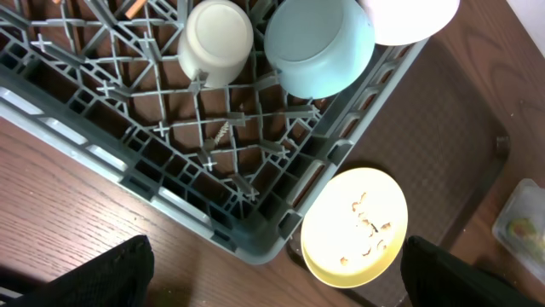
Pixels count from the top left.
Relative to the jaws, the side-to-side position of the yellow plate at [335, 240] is 4 in to the right.
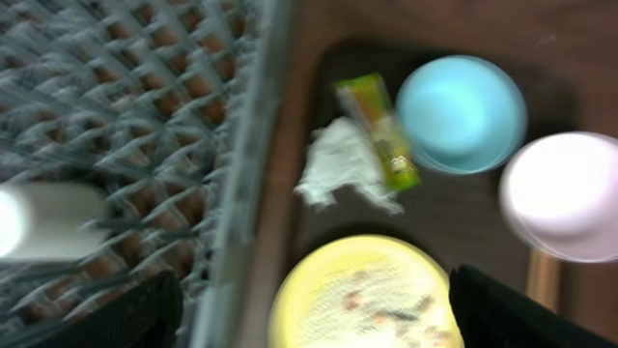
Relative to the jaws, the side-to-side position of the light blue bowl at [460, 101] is 7 in to the right.
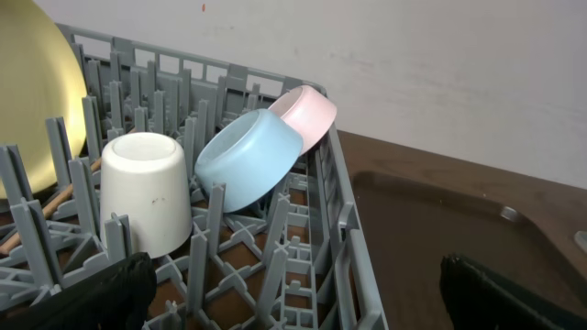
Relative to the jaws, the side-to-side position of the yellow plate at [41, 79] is 11 in to the left.
